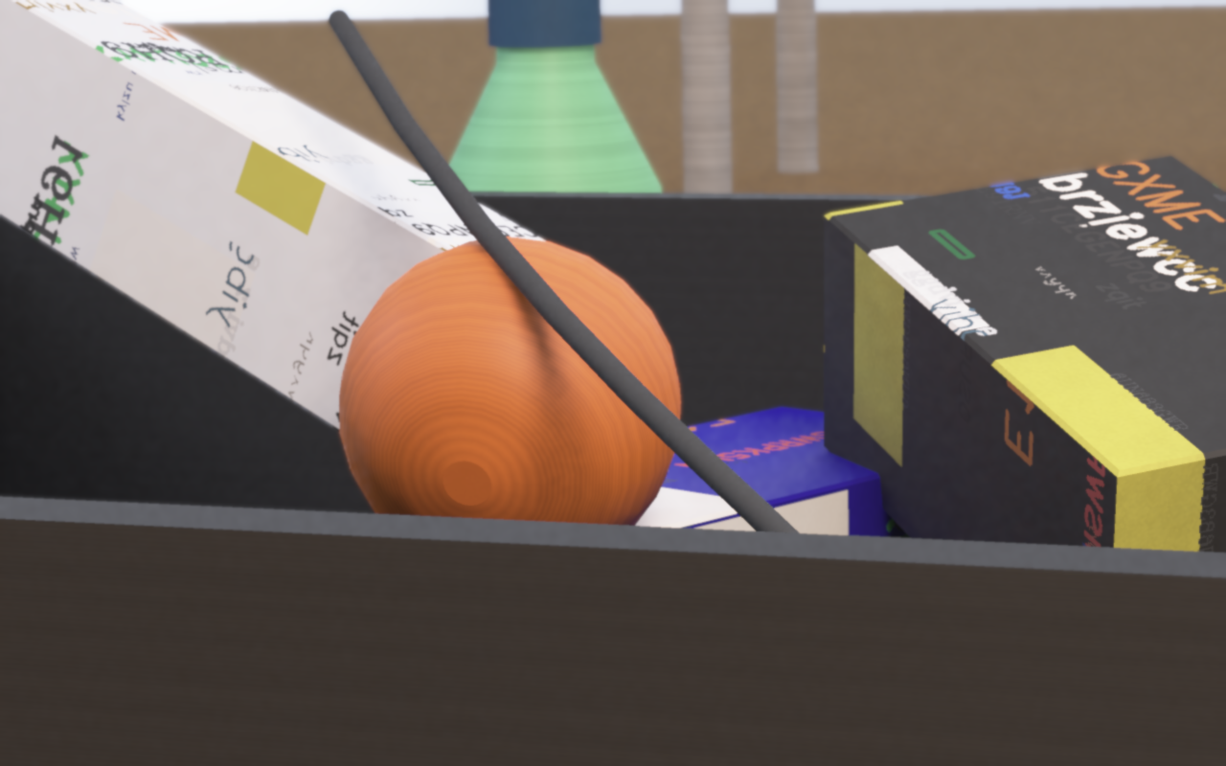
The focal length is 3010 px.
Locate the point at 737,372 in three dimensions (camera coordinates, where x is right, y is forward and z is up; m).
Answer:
(0.031, 0.742, 0.002)

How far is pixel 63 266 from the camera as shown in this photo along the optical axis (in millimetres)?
797

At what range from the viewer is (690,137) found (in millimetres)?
1744

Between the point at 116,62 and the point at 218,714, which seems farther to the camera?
the point at 116,62

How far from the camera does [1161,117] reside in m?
2.553

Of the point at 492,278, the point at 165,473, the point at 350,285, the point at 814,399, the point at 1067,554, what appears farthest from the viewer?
the point at 165,473

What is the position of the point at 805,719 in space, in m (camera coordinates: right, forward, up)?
(0.022, 0.338, -0.038)

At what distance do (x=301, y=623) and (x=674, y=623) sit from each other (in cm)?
4.6

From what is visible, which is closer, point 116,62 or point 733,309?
point 116,62

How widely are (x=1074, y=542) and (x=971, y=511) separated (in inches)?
1.65

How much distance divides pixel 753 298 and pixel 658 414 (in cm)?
26.4

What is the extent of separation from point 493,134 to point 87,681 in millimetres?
426

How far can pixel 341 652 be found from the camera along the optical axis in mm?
355

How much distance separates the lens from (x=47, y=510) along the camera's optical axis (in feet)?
1.215

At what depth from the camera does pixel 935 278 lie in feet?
1.872

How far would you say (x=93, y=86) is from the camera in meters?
0.634

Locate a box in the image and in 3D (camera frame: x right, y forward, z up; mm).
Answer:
(1036, 358), at (76, 537, 4)

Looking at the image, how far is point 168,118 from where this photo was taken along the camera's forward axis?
0.622 m
